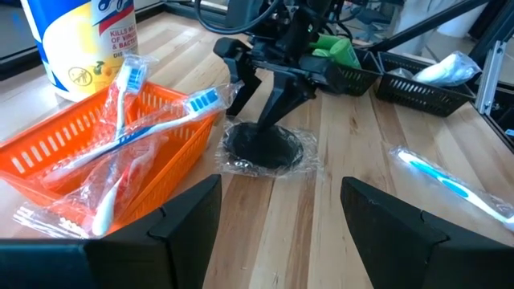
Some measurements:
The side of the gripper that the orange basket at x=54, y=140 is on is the left.
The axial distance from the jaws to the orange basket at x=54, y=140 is 0.11 meters.
